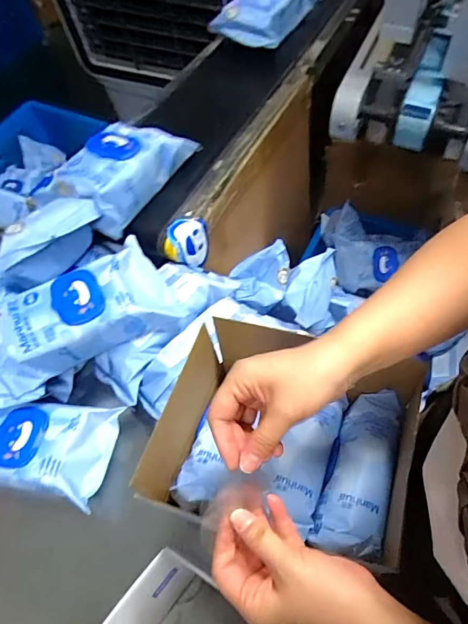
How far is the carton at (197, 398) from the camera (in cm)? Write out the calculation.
Edge pixels: (142, 451), (402, 528)
True size ~ 29.7 cm
Size in the image = sqrt((402 - 142)**2 + (528 - 451)**2) = 271 px
Focal length ~ 420 px
Distance = focal length * true size / size in the image = 420 * 29.7 / 271 = 46.0 cm
